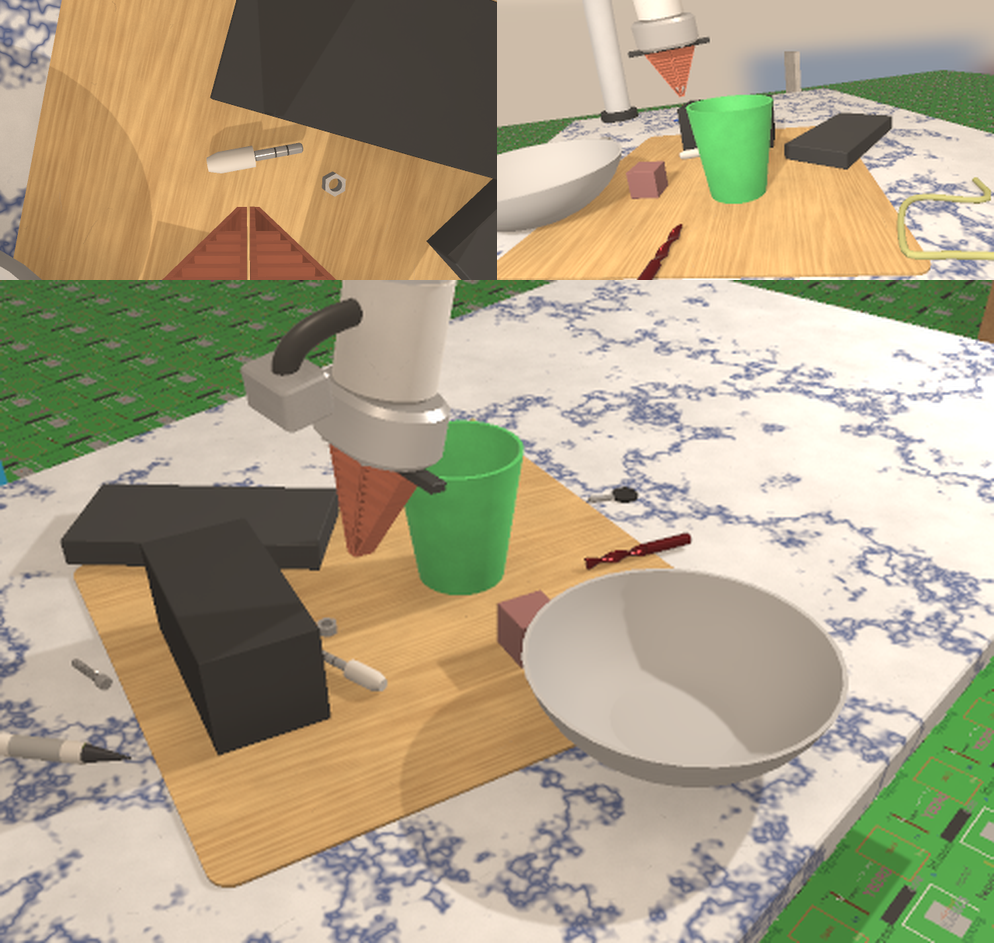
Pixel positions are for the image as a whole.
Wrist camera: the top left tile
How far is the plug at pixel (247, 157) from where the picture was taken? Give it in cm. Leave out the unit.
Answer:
19.1
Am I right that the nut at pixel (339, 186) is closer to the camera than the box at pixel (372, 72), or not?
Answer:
No.
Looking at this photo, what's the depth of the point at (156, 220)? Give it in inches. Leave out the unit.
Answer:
8.0
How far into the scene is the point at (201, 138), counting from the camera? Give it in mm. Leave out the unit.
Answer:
200
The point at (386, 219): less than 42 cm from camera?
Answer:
Yes.
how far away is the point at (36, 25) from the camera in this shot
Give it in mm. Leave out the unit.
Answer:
187
